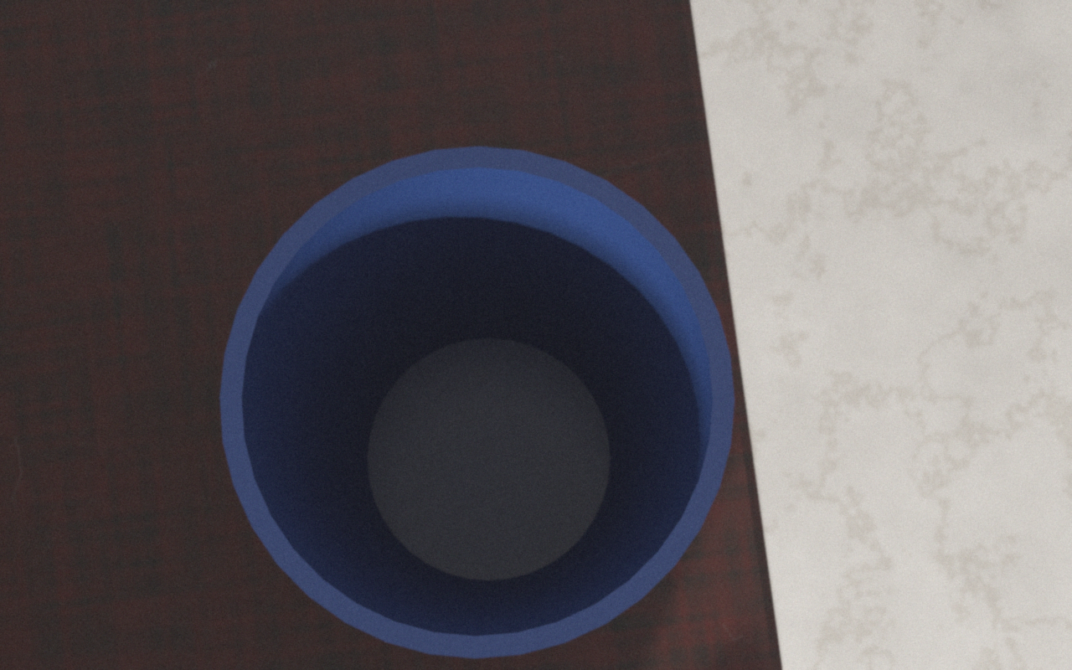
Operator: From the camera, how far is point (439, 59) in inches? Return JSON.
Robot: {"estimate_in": 17.6}
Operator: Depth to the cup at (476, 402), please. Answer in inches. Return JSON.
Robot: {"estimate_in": 17.1}
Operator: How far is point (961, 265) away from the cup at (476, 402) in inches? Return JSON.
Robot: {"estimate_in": 38.7}
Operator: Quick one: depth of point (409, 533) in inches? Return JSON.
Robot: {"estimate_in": 16.9}
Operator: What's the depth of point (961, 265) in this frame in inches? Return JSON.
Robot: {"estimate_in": 54.3}
